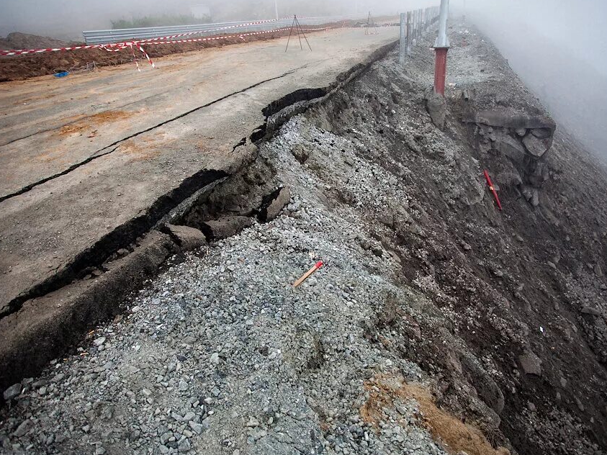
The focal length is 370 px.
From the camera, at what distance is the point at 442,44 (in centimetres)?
1021

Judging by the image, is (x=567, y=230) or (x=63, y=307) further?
(x=567, y=230)

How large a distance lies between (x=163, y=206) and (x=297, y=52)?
941cm

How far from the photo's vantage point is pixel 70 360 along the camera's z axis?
2727 millimetres

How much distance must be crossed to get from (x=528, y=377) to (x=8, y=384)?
19.4 ft

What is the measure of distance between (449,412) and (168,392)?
2.48m

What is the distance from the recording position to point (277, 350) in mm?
3151

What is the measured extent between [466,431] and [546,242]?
26.3ft

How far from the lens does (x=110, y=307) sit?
10.2ft

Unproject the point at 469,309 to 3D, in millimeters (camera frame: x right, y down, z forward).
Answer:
(2510, 1238, 5495)

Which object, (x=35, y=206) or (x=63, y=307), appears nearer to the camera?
(x=63, y=307)

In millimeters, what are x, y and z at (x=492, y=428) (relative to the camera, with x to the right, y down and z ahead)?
(1890, 2003, 3652)

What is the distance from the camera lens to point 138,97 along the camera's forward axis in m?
6.91

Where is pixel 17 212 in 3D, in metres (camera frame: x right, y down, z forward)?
(-2.81, -0.15, 3.76)

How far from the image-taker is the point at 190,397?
2.68m

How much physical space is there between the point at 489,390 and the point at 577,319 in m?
4.92

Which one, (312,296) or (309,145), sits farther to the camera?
(309,145)

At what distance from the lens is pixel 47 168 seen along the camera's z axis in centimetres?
448

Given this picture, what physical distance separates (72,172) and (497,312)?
20.3 ft

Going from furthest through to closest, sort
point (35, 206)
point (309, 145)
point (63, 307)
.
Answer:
point (309, 145) > point (35, 206) > point (63, 307)

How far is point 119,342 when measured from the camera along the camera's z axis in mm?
2905

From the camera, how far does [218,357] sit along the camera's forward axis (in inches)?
117

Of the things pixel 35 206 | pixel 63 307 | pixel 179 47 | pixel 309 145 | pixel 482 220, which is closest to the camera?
pixel 63 307
